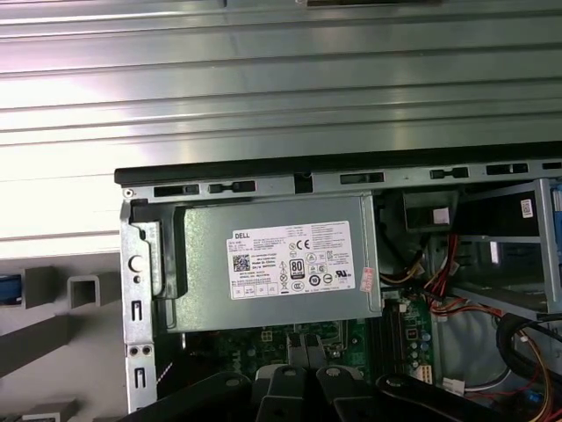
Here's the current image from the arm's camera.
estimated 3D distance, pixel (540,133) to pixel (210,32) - 389 mm.
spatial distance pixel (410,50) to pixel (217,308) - 354 mm.
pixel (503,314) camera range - 312 mm.
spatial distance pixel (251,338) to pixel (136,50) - 334 mm.
